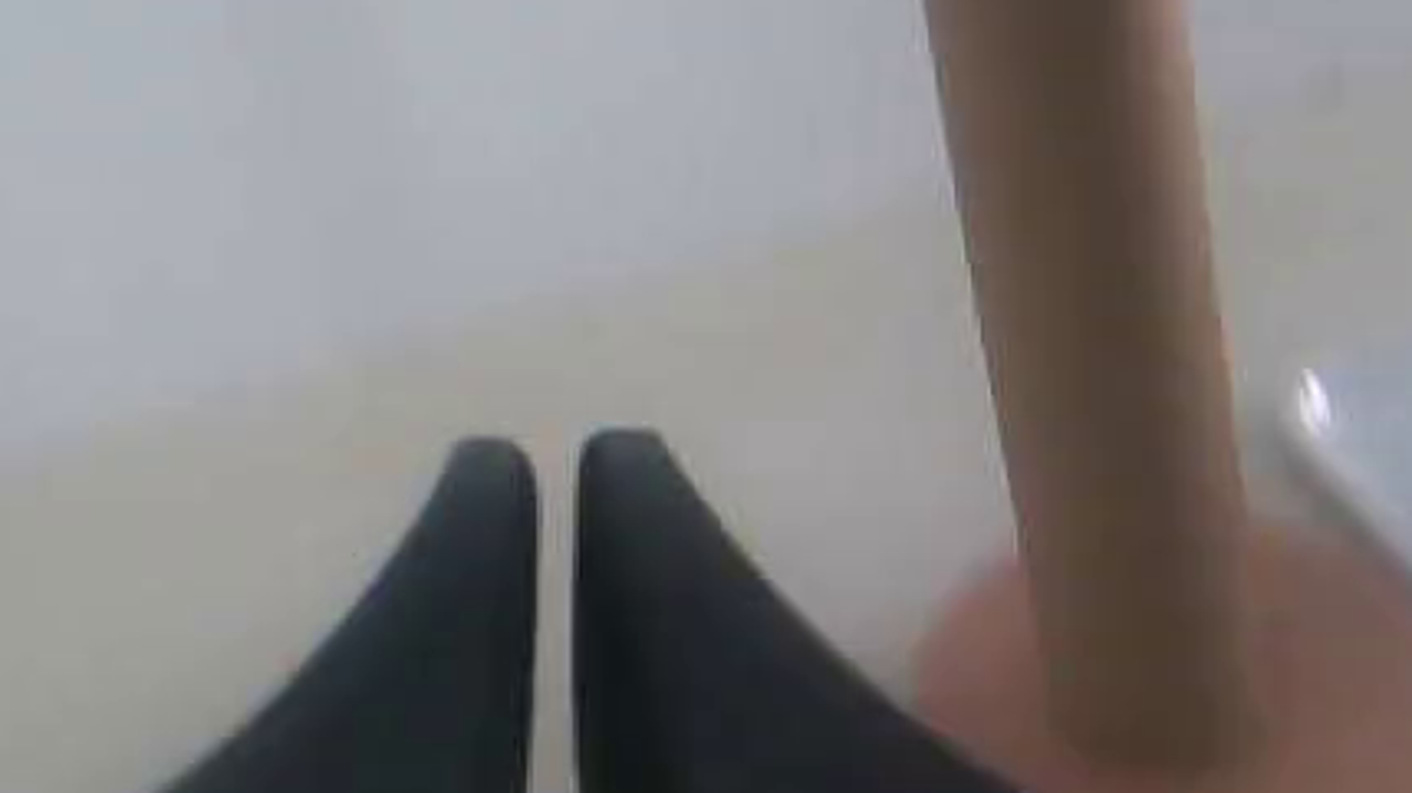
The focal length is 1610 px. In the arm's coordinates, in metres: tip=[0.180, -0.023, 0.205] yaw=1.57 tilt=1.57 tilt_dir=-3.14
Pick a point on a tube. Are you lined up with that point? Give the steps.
Tube: at (1068, 133)
Spot straight below the gripper: below the picture
Gap right in the picture ~ 0.081 m
Gap up in the picture ~ 0.167 m
Picture right, in the arm's axes = (cos(yaw), sin(yaw)) = (cos(1.57), sin(1.57)) = (0.001, 1.000)
Picture up, in the arm's axes = (-sin(yaw), cos(yaw)) = (-1.000, 0.001)
Move = gap right * picture right + gap up * picture up = 0.081 * (0.001, 1.000) + 0.167 * (-1.000, 0.001) = (-0.167, 0.081) m
Target = tip + move = (0.180, -0.023) + (-0.167, 0.081) = (0.013, 0.058) m
Distance to move = sqrt((-0.167)**2 + 0.081**2) = 0.186 m
Lined up (within 0.02 m)? 0.186 >= 0.02, so no
